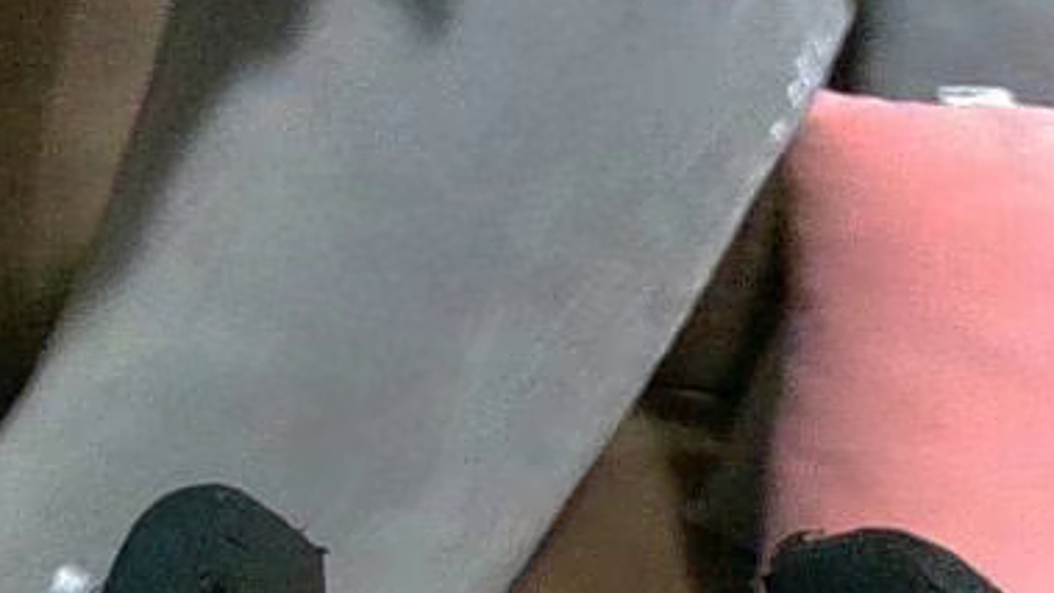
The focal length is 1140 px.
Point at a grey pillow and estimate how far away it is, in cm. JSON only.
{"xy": [493, 62], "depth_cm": 40.9}
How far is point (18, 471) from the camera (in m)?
0.42
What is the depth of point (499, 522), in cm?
50.9
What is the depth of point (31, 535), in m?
0.43
